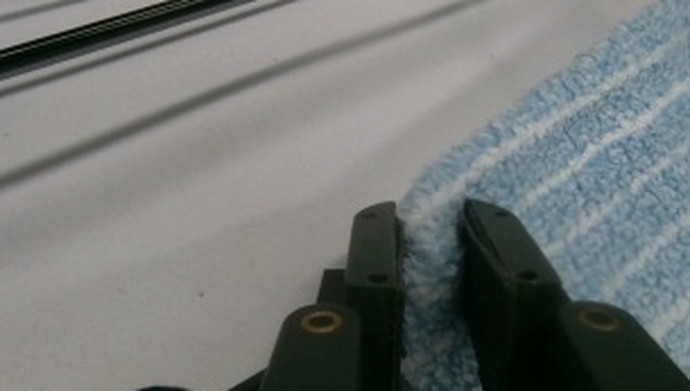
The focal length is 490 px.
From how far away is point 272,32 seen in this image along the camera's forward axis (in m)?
0.137

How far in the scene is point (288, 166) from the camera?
0.400ft

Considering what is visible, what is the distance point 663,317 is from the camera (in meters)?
0.089

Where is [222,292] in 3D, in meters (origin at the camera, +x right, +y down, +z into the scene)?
(-0.026, 0.021, 0.106)

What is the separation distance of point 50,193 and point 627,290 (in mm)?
119

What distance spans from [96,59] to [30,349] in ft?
0.221

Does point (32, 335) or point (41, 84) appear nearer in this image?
point (32, 335)

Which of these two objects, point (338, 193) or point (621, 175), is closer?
point (621, 175)

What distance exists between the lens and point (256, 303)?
107 mm

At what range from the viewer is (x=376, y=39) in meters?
0.145

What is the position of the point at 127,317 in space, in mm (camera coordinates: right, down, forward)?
(-43, 25, 100)

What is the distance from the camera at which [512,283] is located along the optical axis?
0.067m

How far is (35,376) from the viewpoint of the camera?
0.093m

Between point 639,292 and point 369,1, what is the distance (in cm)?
11.0

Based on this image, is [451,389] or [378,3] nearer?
[451,389]

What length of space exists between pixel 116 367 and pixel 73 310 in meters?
0.014

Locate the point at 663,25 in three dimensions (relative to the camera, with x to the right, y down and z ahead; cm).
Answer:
(8.1, -4.3, 12.0)

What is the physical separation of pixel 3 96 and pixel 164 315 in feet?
0.201

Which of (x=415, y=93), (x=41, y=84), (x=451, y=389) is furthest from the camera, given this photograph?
(x=415, y=93)

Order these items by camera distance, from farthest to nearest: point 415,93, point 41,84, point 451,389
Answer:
1. point 415,93
2. point 41,84
3. point 451,389

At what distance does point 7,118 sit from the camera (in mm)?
112

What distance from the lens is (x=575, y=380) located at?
0.185ft
